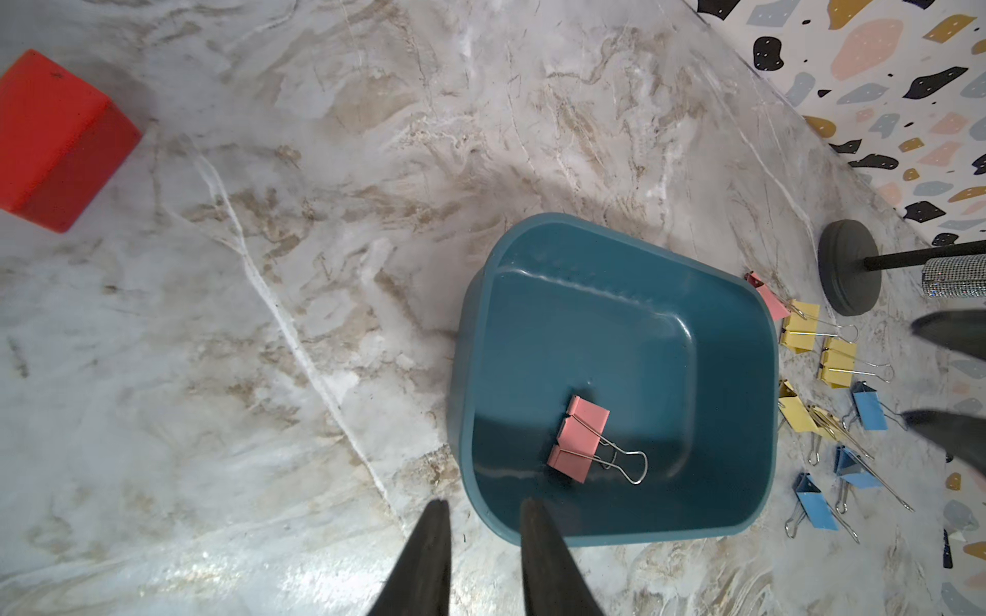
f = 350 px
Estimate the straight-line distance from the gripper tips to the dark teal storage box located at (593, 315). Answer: ~20 cm
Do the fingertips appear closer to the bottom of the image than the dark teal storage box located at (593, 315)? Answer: yes
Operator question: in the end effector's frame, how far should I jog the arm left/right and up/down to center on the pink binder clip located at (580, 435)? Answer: 7 cm right, 9 cm down
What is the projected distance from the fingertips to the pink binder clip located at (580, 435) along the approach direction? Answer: ~12 cm
